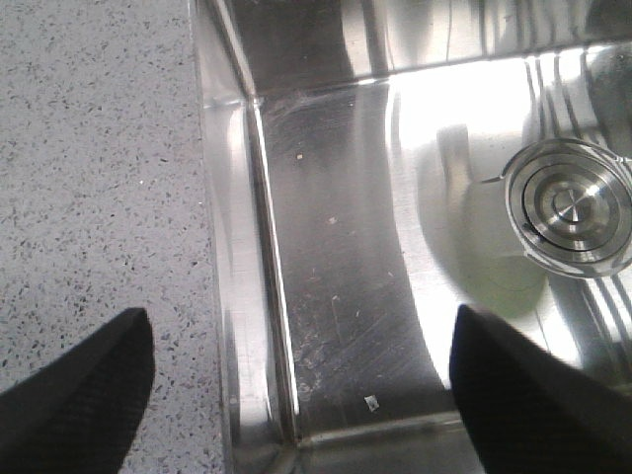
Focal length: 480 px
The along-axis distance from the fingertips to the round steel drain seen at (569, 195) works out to 323 mm.
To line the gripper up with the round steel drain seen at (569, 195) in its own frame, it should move 251 mm right and 76 mm down.
